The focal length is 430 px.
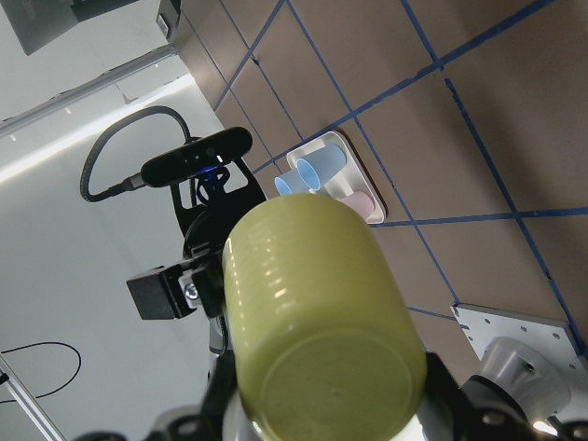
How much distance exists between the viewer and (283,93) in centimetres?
96.7

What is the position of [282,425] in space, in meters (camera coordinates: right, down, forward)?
(-0.003, 0.062, 0.131)

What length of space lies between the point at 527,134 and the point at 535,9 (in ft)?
0.479

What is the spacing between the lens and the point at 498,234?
2.173ft

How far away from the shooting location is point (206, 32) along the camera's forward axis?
1.111 meters

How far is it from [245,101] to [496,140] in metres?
0.743

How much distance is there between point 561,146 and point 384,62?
0.278 m

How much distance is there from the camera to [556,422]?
2.504ft

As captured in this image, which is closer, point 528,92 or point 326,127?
point 528,92

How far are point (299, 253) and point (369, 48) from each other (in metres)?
0.591

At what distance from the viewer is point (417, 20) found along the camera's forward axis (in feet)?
1.838

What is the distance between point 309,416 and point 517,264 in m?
0.631

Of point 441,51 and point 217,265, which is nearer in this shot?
point 217,265

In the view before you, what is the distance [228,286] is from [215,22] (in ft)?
3.340

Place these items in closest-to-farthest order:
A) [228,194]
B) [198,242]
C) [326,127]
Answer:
[198,242], [228,194], [326,127]

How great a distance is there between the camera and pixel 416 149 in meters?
0.708

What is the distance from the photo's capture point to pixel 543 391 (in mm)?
711

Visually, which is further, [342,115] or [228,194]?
[342,115]

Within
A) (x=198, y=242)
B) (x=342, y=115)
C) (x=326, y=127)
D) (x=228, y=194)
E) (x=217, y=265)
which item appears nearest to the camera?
(x=217, y=265)

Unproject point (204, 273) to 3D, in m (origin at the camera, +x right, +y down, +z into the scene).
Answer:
(-0.048, 0.028, 0.232)

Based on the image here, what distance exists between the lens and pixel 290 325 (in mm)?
124

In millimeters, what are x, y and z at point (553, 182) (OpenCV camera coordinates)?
(319, -47, 530)

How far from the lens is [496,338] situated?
2.635 feet
